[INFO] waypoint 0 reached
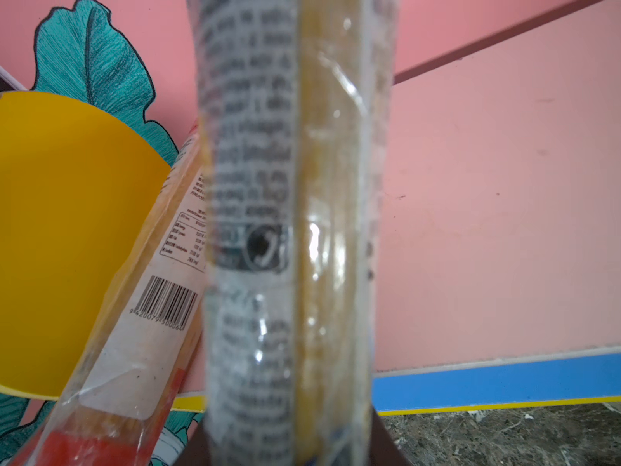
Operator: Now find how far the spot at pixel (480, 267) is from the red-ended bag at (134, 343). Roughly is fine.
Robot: 0.17 metres
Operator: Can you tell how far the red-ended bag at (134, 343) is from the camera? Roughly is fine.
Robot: 0.12 metres
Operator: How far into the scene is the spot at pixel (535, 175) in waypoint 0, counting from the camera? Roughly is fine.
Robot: 0.15 metres
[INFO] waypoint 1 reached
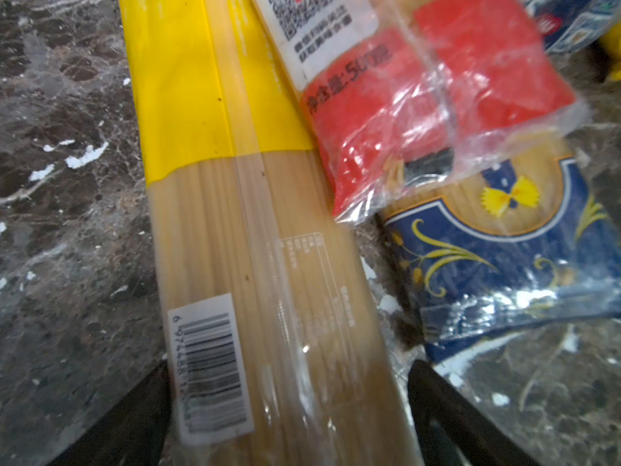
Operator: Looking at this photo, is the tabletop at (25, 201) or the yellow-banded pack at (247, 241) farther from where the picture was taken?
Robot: the tabletop
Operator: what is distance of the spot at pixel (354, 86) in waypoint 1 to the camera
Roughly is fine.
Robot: 0.09 metres
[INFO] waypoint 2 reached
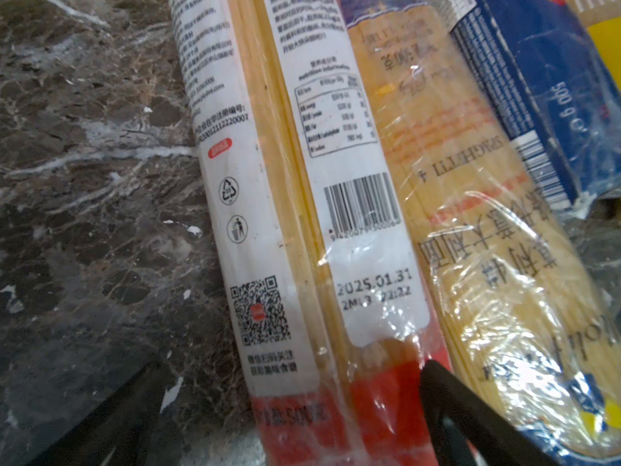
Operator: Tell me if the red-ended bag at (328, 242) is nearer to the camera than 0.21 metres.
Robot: yes
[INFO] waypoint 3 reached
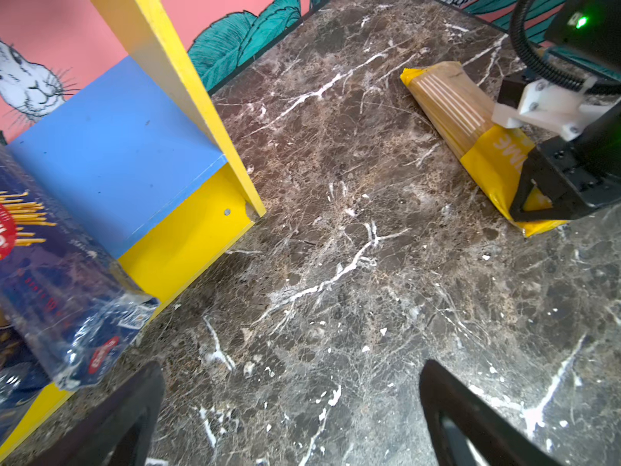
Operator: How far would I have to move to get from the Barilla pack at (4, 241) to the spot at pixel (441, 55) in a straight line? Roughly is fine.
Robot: 0.58 metres
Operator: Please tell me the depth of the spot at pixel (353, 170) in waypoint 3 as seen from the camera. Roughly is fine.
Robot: 0.38 metres
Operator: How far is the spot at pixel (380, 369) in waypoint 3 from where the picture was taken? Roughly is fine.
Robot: 0.30 metres
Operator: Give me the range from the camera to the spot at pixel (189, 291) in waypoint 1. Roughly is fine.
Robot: 0.09 metres
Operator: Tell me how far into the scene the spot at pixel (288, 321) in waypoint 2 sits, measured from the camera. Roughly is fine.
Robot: 0.10 metres
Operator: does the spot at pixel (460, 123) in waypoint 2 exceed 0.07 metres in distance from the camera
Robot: yes
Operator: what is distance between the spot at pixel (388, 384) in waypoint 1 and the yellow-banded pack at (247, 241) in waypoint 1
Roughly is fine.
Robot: 0.07 metres
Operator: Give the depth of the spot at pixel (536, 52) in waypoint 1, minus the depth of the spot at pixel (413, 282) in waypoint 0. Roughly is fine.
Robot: -0.05 metres
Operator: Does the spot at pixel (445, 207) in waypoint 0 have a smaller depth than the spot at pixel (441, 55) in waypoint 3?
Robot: yes
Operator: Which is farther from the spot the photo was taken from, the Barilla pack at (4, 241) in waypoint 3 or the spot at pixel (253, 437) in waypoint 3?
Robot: the spot at pixel (253, 437) in waypoint 3
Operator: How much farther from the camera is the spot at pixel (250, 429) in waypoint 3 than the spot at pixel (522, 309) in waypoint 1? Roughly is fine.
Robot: 0.19 metres
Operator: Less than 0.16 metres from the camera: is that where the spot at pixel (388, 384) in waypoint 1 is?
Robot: yes
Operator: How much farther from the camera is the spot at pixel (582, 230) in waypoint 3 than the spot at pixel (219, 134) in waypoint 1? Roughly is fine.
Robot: 0.24 metres
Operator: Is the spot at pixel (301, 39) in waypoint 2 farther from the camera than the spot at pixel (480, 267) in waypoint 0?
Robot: no
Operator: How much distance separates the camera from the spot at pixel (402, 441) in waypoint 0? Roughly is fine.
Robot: 0.43 metres
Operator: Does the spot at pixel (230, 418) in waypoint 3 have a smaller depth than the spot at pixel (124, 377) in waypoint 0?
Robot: no
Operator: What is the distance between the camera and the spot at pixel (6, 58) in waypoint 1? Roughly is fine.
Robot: 0.13 metres
